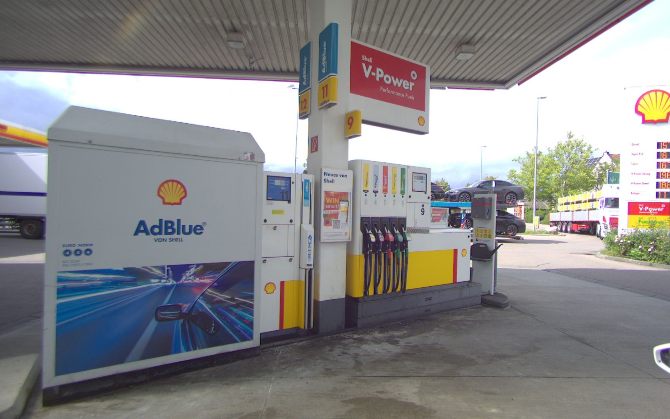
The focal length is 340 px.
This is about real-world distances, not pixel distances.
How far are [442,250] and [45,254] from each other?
4738mm

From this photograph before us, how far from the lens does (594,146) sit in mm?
57000

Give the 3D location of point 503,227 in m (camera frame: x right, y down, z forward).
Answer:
(10.08, 0.88, 20.91)

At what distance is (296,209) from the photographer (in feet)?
13.1

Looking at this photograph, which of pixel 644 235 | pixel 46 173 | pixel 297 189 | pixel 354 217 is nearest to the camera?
pixel 46 173

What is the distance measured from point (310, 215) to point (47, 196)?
242 cm

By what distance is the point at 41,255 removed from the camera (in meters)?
2.63

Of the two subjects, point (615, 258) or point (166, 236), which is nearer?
point (166, 236)

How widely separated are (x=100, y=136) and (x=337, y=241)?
105 inches

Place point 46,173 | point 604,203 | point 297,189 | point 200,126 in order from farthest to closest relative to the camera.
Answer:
point 604,203 > point 297,189 > point 200,126 > point 46,173

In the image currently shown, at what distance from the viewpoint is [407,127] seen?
519cm

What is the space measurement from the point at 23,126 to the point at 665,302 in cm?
2743

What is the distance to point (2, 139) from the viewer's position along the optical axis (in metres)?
20.3

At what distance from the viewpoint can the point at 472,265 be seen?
6.42 m

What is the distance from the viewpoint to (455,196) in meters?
20.8

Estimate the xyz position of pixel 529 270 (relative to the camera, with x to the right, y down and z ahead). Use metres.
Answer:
(5.58, 1.63, 10.00)

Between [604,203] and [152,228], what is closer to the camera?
[152,228]

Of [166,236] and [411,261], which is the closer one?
[166,236]

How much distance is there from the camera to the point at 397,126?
200 inches

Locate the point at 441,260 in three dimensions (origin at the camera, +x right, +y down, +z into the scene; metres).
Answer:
(1.62, 0.72, 5.32)

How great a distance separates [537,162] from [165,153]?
81.3 metres

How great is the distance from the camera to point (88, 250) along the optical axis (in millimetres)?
2809

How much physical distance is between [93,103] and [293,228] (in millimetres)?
2159
